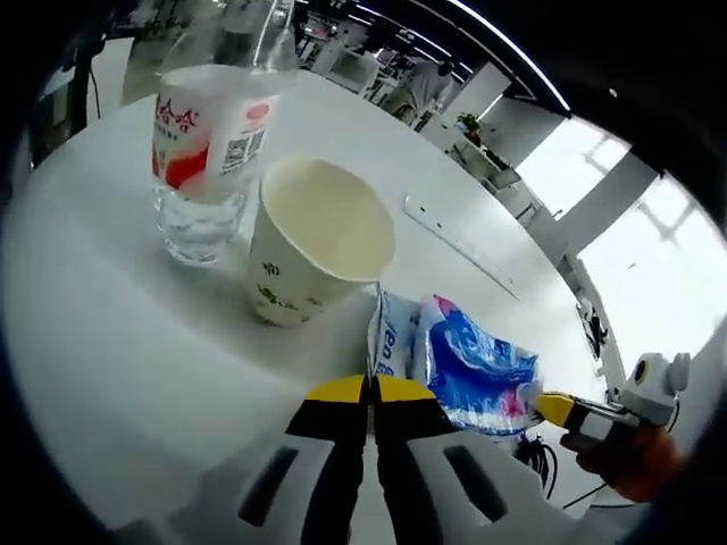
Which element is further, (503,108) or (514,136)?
(503,108)

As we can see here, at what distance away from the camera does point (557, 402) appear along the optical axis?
143 millimetres

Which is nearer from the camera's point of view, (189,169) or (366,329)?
(189,169)

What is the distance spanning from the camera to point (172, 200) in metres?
0.080

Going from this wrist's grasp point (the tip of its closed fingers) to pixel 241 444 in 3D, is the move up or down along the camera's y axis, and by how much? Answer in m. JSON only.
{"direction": "down", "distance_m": 0.042}

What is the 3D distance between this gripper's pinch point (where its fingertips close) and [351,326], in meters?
0.049

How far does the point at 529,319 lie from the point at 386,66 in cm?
319.5

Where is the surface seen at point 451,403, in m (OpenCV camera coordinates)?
(0.054, 0.089, 0.136)

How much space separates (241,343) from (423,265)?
207mm

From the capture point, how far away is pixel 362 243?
0.124 metres

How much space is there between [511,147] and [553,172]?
1488mm

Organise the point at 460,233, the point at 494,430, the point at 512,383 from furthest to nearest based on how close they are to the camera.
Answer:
the point at 460,233 → the point at 512,383 → the point at 494,430

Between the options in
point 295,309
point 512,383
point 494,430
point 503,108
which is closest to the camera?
point 295,309

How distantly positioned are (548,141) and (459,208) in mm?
4477

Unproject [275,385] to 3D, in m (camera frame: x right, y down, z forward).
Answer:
(-0.055, 0.066, 0.119)

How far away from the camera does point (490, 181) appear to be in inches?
108.67

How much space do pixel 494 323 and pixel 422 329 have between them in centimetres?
19.7

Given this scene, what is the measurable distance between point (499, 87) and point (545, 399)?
6.234 metres

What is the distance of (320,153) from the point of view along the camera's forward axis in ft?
0.956

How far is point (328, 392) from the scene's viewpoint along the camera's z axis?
0.090m

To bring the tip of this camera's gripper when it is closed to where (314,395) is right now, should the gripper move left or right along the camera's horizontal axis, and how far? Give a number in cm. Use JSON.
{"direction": "left", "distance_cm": 2.1}

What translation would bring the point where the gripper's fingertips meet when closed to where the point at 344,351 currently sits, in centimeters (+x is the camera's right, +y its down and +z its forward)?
(-1.5, 0.5, 3.2)

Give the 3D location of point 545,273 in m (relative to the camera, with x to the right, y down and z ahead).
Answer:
(0.653, 0.011, 0.721)

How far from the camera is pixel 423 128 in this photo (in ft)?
8.237

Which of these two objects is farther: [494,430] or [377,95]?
[377,95]

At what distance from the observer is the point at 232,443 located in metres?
0.085

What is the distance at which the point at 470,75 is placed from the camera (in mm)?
3720
